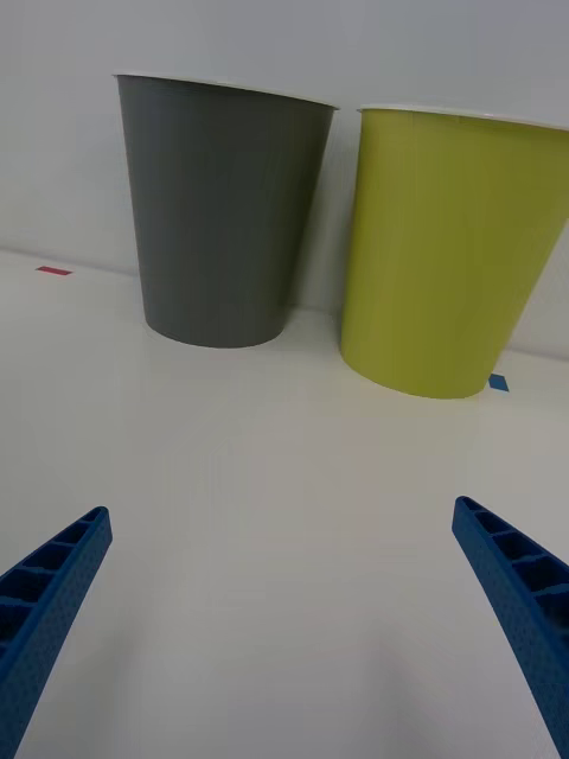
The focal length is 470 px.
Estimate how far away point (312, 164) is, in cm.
42.1
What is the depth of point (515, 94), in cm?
44.8
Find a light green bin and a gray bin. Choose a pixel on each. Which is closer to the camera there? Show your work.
Light green bin: pixel (451, 255), depth ≈ 36.5 cm
Gray bin: pixel (224, 215), depth ≈ 40.2 cm
Comparison: 36.5 < 40.2
Answer: light green bin
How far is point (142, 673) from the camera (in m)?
0.19
